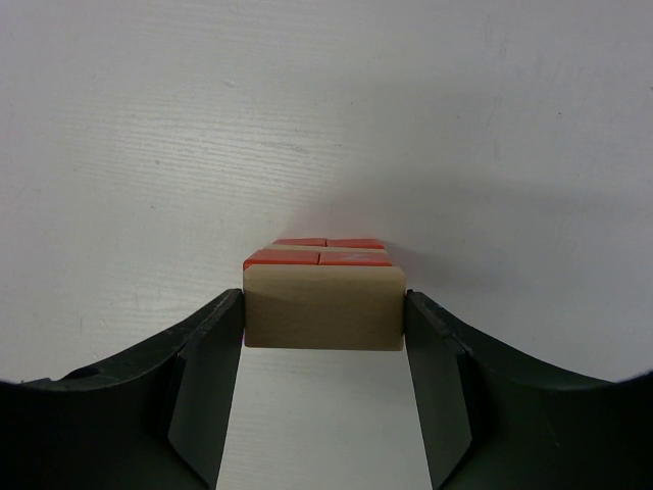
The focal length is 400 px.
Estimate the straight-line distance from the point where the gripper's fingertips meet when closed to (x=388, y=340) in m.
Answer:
0.028

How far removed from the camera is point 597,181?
22.2 centimetres

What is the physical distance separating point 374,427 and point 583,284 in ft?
0.488

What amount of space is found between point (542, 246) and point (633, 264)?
54 mm

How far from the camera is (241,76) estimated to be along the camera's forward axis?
218 mm

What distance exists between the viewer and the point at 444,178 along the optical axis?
223 millimetres

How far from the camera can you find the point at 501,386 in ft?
0.211

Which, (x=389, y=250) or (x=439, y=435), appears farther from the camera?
(x=389, y=250)

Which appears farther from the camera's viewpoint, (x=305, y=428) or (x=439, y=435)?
(x=305, y=428)

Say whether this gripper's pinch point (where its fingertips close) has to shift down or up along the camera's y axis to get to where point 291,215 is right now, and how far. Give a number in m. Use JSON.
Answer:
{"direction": "up", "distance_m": 0.036}

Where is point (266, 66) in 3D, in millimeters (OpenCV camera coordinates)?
(-30, -96, 217)

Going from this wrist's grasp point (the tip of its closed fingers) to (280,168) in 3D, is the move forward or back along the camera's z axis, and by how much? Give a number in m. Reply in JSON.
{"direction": "forward", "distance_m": 0.075}

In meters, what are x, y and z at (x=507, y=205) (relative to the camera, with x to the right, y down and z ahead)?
(0.104, -0.021, 0.225)

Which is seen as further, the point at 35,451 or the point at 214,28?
the point at 214,28

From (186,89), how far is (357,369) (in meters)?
0.187

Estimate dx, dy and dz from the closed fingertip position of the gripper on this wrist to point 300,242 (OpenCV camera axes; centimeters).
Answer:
(-1.2, -2.1, 6.8)

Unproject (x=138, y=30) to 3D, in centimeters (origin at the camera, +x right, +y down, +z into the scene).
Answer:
(-10.0, -11.6, 21.6)

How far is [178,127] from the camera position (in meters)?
0.222

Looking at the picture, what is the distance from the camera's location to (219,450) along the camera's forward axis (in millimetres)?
115

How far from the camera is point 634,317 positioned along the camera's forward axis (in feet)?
0.761

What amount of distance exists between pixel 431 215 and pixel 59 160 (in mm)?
213

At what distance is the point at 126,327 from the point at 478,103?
239 millimetres

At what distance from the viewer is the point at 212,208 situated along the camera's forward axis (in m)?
0.228

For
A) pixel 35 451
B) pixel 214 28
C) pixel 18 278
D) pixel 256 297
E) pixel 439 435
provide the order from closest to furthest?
pixel 35 451 → pixel 439 435 → pixel 256 297 → pixel 214 28 → pixel 18 278

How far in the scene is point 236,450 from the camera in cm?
24.8

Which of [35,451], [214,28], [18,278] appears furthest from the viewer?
[18,278]

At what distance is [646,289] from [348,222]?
177mm
